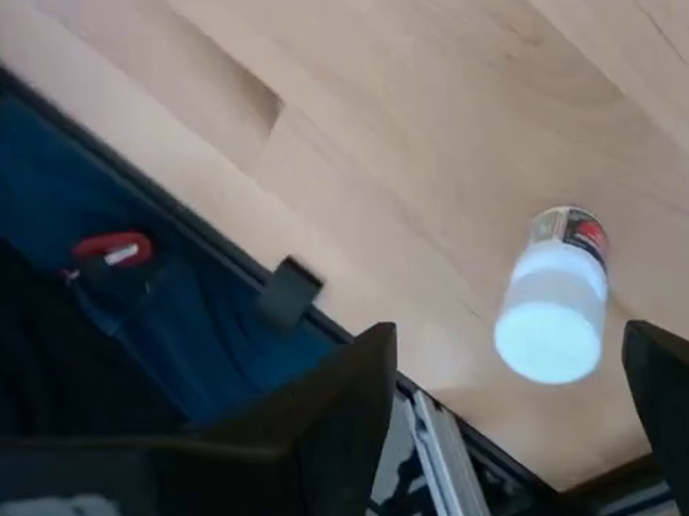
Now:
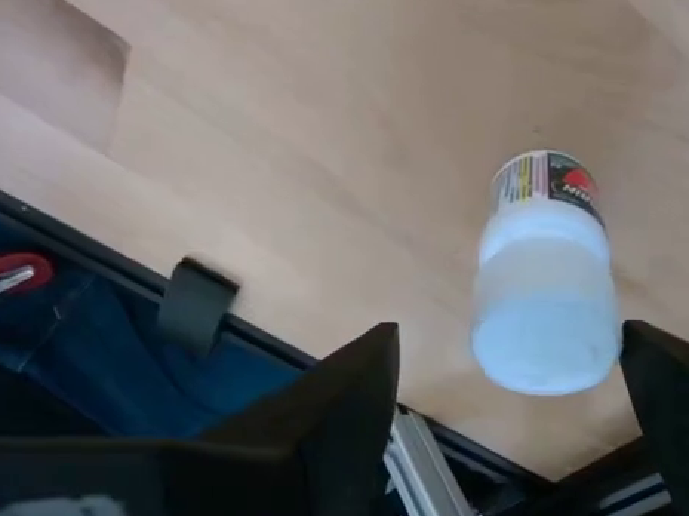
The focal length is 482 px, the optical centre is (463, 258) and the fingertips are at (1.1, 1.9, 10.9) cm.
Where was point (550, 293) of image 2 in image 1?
[554, 304]
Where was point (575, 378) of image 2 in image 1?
[572, 372]
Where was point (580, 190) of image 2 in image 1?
[588, 238]
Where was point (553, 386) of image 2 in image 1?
[556, 377]
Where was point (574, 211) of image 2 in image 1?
[581, 253]
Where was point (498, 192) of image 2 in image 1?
[531, 233]
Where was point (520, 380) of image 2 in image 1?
[532, 370]
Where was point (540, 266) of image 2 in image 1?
[550, 286]
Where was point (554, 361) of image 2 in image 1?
[558, 358]
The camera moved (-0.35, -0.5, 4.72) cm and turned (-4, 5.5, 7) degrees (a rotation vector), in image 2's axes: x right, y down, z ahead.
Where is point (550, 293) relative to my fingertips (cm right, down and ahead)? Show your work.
Match in image 1: (554, 304)
Lens distortion: small
Corrected for the turn = (554, 304) rotated by (4, -5.5, -7) degrees = (509, 261)
Shift in x = 509 − 550 = -41 px
Pixels from centre = 509 − 463 = 46 px
Depth = (focal length × move right − pixels from centre × move ahead) ÷ shift = (482 × (-0.35) − 46 × 4.72) ÷ (-41) = (-168.7 − 217.12) ÷ (-41) = -385.82 ÷ (-41) = 9.4 cm
Right of the camera = (x − centre x) × depth ÷ focal length = (550 − 463) × 9.4 ÷ 482 = 1.7 cm
Down from the camera = (y − centre y) × depth ÷ focal length = (293 − 258) × 9.4 ÷ 482 = 0.7 cm
Offset = (right, down, depth) − fingertips = (1.7, 0.7, 9.4) − (1.1, 1.9, 10.9) = (0.6, -1.2, -1.5) cm
Between the fingers? maybe
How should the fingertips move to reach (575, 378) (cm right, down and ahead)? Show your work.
Match in image 1: (572, 372)
Lens distortion: small
Corrected for the turn = (572, 372) rotated by (4, -5.5, -7) degrees = (534, 324)
Shift in y = 324 − 378 = -54 px
Pixels from centre = 324 − 258 = 66 px
Depth = (focal length × move down − pixels from centre × move ahead) ÷ shift = (482 × (-0.5) − 66 × 4.72) ÷ (-54) = (-241 − 311.52) ÷ (-54) = -552.52 ÷ (-54) = 10.2 cm
Right of the camera = (x − centre x) × depth ÷ focal length = (575 − 463) × 10.2 ÷ 482 = 2.4 cm
Down from the camera = (y − centre y) × depth ÷ focal length = (378 − 258) × 10.2 ÷ 482 = 2.5 cm
Offset = (right, down, depth) − fingertips = (2.4, 2.5, 10.2) − (1.1, 1.9, 10.9) = (1.3, 0.6, -0.7) cm
Between the fingers? yes
